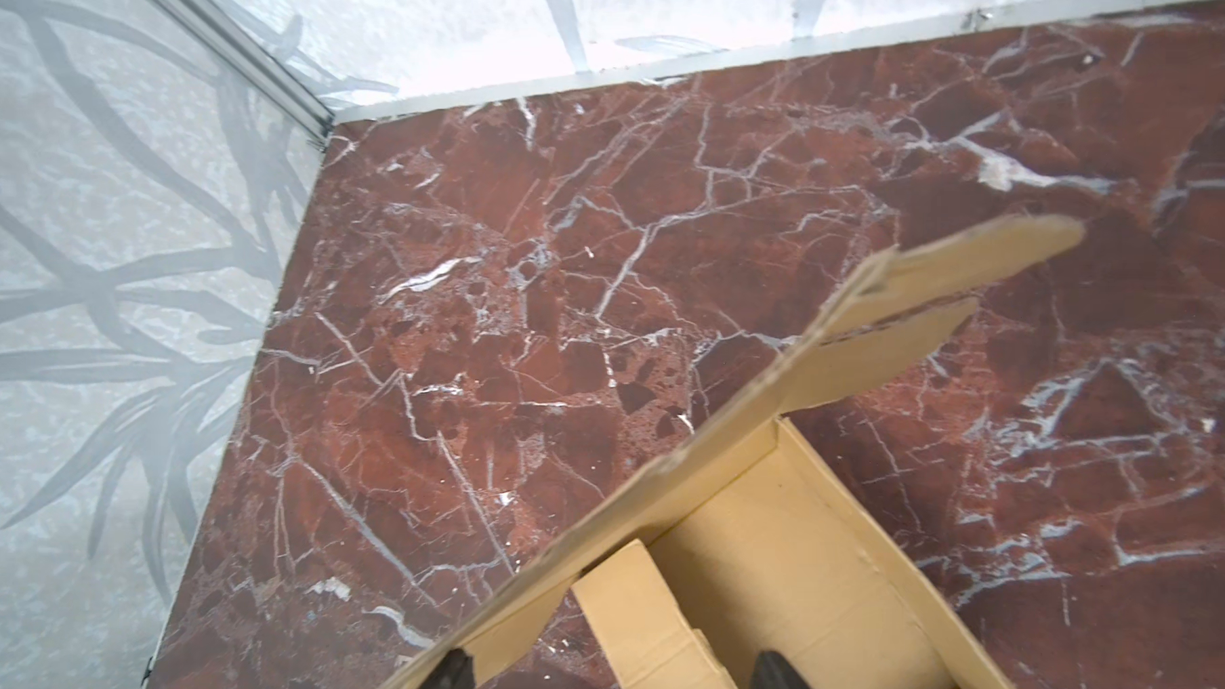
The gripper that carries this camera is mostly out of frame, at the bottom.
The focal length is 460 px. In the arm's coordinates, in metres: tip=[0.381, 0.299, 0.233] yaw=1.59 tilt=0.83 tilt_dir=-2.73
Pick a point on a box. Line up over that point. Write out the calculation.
Box: pixel (729, 557)
Going straight down, the gripper lands at: (739, 590)
Error right in the picture ≈ -0.005 m
Error up in the picture ≈ 0.019 m
Picture right, in the arm's axes = (cos(yaw), sin(yaw)) = (cos(1.59), sin(1.59)) = (-0.019, 1.000)
Picture up, in the arm's axes = (-sin(yaw), cos(yaw)) = (-1.000, -0.019)
Move = error right * picture right + error up * picture up = -0.005 * (-0.019, 1.000) + 0.019 * (-1.000, -0.019) = (-0.019, -0.005) m
New position = tip + move = (0.381, 0.299) + (-0.019, -0.005) = (0.362, 0.294) m
Distance to move = sqrt((-0.019)^2 + (-0.005)^2) = 0.01965 m
Lined up to begin with (within 0.02 m)? 0.01965 < 0.02, so yes
